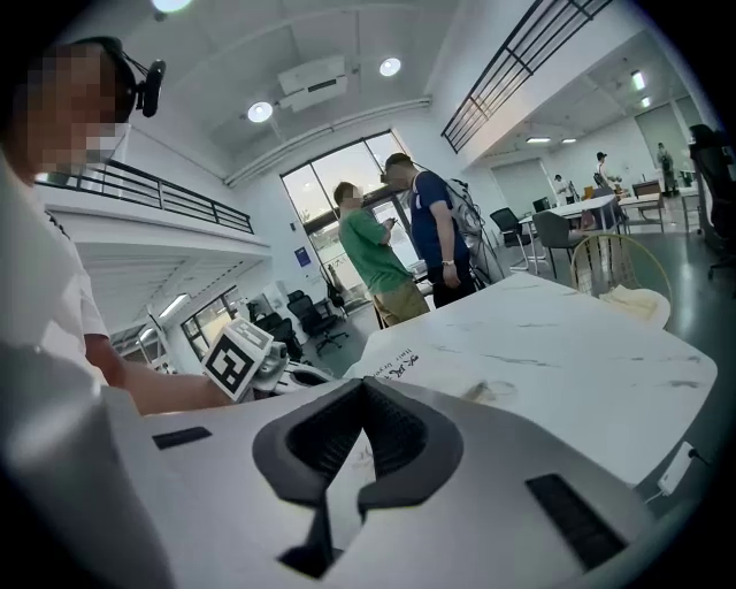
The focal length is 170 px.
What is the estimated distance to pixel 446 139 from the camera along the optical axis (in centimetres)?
392.7

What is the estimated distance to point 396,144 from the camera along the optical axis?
4.248 m

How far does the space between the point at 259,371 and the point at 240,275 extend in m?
5.253

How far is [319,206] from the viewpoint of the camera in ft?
14.431

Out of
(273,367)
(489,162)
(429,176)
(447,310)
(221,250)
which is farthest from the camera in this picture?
(489,162)

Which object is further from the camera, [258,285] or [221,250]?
[258,285]

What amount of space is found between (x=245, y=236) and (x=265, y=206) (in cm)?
145.8

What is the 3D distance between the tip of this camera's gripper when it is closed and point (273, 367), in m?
0.150

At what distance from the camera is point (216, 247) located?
90.70 inches

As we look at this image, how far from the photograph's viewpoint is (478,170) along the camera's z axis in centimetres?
403.1

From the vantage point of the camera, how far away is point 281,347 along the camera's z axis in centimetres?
22.9

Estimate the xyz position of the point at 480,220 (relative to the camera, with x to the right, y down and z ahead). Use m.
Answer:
(0.780, -0.475, 0.998)

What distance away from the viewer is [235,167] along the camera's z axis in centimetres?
356.6

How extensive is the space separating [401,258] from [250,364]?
4699 mm

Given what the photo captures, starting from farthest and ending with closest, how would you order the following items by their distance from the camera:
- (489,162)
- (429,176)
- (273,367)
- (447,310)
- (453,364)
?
(489,162) > (429,176) > (447,310) > (453,364) > (273,367)

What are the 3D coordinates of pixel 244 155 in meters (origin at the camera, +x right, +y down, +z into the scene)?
(-3.332, -3.755, 3.525)

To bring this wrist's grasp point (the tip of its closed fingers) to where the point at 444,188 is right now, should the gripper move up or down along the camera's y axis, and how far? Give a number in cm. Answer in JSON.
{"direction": "up", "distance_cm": 70.5}

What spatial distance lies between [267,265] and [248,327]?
15.626ft

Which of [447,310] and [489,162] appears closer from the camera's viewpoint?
[447,310]

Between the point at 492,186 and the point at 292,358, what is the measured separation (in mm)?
6568

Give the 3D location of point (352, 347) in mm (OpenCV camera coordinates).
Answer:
(-184, 894, 2631)

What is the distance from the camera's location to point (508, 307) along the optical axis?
0.434m

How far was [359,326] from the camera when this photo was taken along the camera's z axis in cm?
347.6

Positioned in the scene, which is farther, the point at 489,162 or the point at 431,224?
the point at 489,162

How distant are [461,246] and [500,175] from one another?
18.907 feet

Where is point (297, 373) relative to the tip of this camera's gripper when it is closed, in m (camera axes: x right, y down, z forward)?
(-0.090, 0.067, 0.124)

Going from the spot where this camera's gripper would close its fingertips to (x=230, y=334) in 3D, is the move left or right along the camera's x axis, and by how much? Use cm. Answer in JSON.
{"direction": "left", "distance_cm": 14.8}
